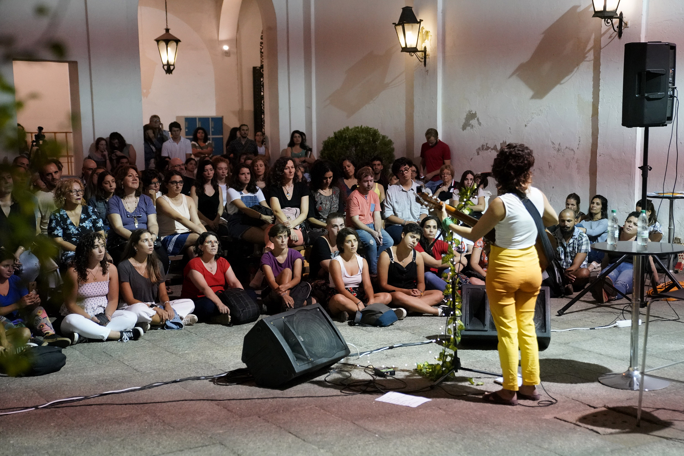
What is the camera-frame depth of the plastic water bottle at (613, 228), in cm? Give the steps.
Edges: (614, 209), (612, 245)
Real size across the view ~ 29.0 cm
Size in the image = sqrt((614 - 612)**2 + (245 - 209)**2) = 36 px
Focal length ~ 690 px
Depth = focal length * real size / size in the image = 690 * 29.0 / 36 = 555.8 cm
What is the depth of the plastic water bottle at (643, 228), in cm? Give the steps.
Edges: (643, 209), (642, 245)
Real size across the view ~ 27.3 cm
Size in the image = sqrt((643 - 642)**2 + (245 - 209)**2) = 36 px
Depth = focal length * real size / size in the image = 690 * 27.3 / 36 = 523.2 cm
